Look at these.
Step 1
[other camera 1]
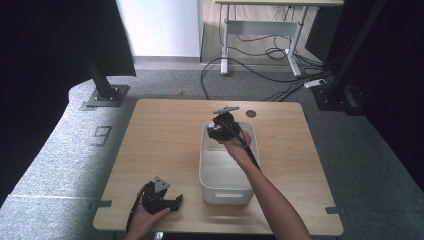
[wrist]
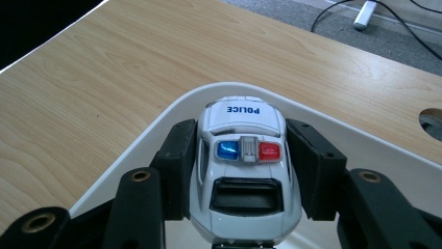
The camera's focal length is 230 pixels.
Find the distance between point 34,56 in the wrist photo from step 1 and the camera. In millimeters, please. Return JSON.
{"estimate_mm": 344}

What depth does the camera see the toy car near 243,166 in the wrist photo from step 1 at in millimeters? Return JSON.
{"estimate_mm": 79}

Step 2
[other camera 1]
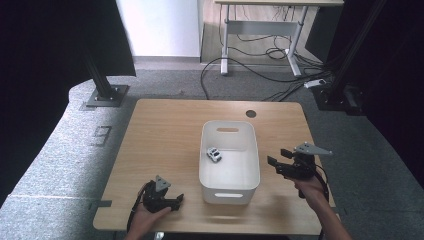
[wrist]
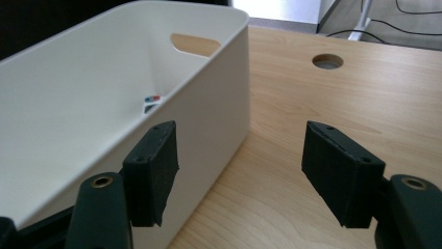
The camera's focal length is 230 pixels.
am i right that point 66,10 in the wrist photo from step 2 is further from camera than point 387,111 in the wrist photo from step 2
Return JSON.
{"estimate": true}

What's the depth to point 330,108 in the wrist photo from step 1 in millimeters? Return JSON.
{"estimate_mm": 287}

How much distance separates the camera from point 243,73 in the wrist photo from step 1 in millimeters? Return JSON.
{"estimate_mm": 320}

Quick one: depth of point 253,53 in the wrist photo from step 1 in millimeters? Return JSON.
{"estimate_mm": 340}

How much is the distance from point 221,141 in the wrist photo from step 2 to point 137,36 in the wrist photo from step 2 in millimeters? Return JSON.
{"estimate_mm": 184}

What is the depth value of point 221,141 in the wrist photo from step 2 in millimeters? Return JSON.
{"estimate_mm": 225}

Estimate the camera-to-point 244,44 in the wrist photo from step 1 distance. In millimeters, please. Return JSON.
{"estimate_mm": 351}

